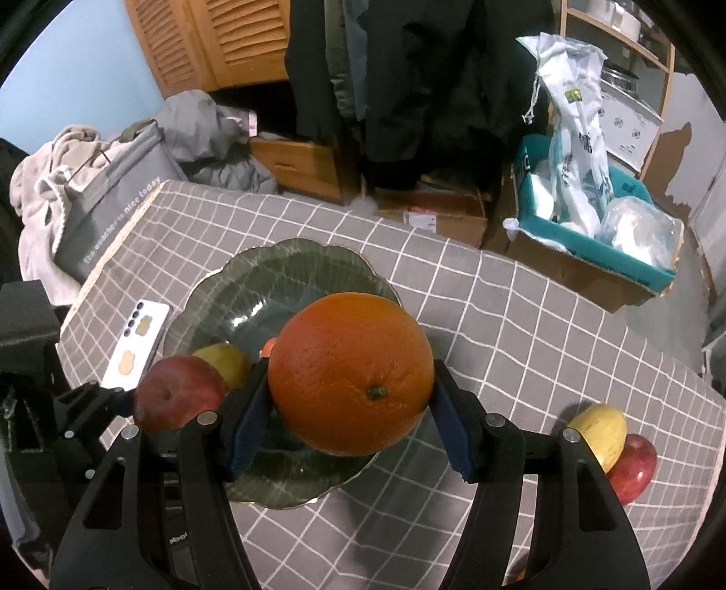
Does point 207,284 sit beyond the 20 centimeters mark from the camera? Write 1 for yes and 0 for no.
1

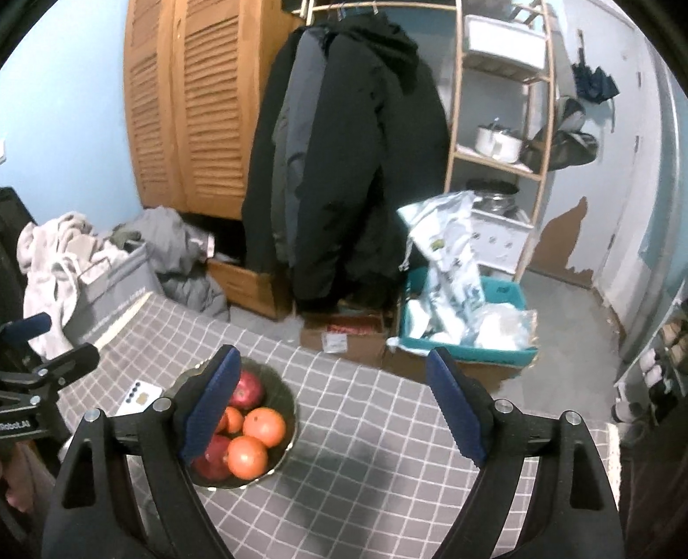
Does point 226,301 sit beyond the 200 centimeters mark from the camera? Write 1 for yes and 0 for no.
0

